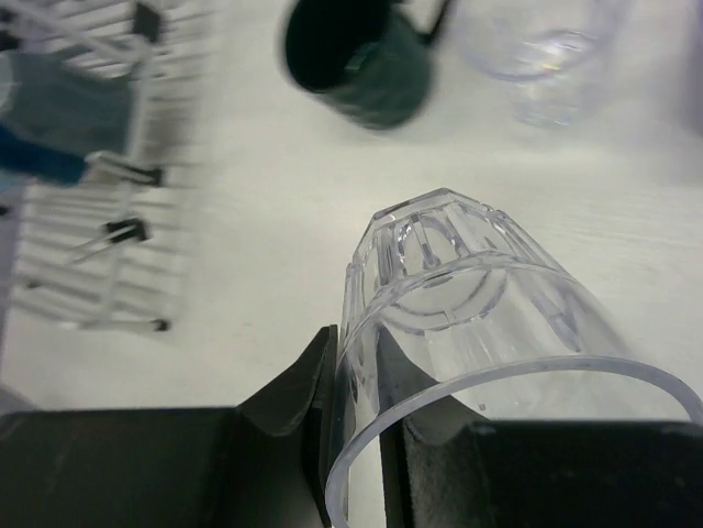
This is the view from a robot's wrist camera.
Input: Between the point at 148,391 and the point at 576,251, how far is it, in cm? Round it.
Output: around 44 centimeters
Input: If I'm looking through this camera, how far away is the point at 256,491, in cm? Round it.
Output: around 3 centimeters
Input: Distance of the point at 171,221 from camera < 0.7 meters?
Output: yep
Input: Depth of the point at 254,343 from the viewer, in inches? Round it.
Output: around 16 inches
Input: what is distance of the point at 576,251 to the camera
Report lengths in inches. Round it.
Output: around 11 inches
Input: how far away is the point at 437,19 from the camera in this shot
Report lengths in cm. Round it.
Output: around 31 centimeters
